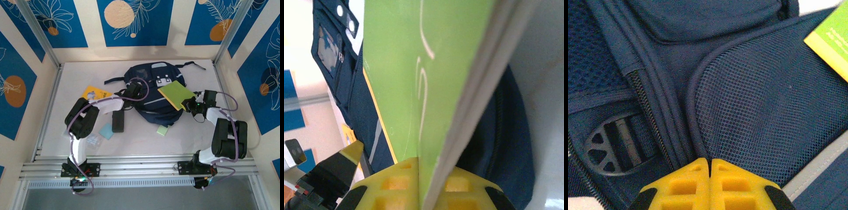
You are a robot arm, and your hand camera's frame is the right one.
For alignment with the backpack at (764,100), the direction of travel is right.
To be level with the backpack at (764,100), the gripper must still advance 1.5 inches.
